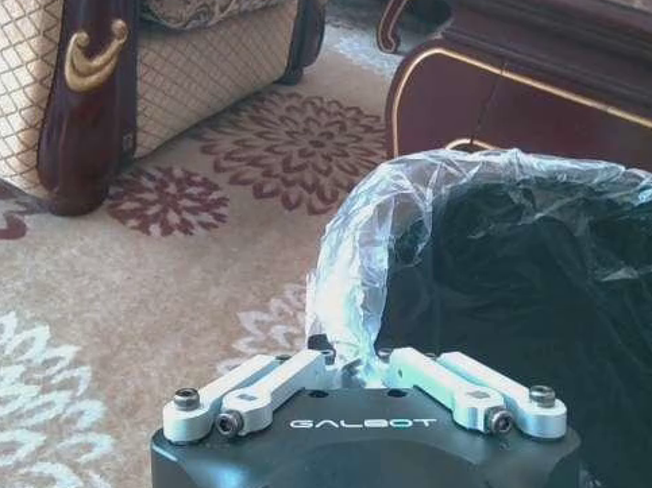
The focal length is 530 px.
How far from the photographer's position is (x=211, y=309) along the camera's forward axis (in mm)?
764

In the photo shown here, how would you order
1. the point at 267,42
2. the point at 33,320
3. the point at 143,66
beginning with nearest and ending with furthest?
the point at 33,320 < the point at 143,66 < the point at 267,42

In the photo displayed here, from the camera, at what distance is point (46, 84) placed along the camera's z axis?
0.688 metres

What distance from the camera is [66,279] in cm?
74.3

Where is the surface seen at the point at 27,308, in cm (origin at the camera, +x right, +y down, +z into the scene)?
(-39.1, 8.4, 69.1)

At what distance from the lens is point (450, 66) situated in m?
0.623

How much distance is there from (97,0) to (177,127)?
0.359m

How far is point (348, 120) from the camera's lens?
1379 millimetres

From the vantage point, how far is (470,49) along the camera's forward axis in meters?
0.605

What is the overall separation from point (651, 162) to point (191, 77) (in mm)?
758

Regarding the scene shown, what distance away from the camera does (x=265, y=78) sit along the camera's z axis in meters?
1.300

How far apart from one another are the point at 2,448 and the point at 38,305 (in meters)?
0.202

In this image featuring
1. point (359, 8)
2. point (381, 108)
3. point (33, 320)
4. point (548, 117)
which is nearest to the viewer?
point (548, 117)

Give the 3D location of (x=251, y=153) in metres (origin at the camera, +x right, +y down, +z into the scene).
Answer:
(-0.160, -0.197, 1.134)

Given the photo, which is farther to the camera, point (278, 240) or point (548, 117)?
point (278, 240)

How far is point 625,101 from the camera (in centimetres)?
57.0

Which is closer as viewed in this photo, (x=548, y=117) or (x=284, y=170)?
(x=548, y=117)

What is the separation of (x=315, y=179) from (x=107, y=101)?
0.461 m

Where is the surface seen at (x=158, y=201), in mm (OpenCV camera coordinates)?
(-295, -75, 929)

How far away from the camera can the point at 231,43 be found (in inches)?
41.56

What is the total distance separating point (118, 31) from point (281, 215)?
1.360ft

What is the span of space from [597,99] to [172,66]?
0.669m
